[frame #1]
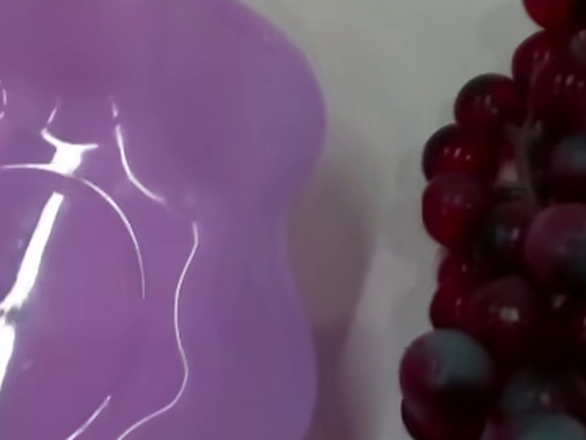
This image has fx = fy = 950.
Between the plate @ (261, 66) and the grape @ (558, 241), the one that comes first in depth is the grape.
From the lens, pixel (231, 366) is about 22.7 centimeters away.
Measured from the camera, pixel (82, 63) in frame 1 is 27.3 centimeters away.
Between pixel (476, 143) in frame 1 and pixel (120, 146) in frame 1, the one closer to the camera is pixel (476, 143) in frame 1.
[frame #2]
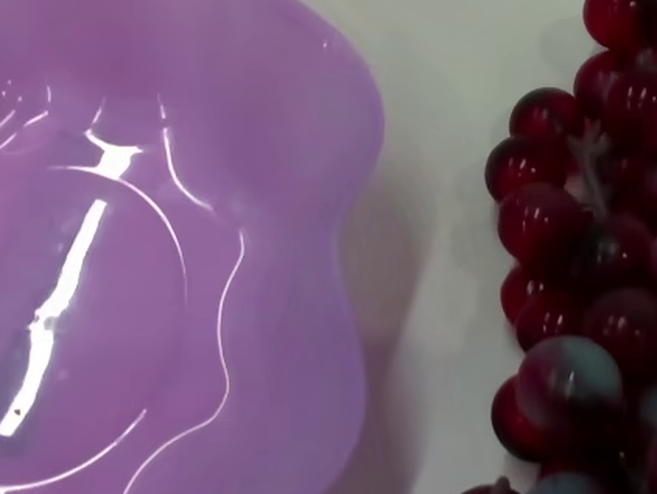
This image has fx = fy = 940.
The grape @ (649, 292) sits 18.7 centimeters from the camera.
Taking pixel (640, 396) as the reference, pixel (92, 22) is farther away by 8.1 centimeters.
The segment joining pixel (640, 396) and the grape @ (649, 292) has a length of 2.1 centimeters.
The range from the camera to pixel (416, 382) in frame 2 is 22.7 centimeters.
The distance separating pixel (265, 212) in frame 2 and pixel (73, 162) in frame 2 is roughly 6.5 centimeters.
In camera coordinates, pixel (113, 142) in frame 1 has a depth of 27.7 centimeters.
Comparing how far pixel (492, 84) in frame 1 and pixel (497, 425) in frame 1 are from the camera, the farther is pixel (492, 84) in frame 1.
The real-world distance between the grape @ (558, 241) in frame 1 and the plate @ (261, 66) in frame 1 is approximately 8.3 centimeters.
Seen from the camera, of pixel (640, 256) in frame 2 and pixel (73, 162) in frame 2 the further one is pixel (73, 162) in frame 2.
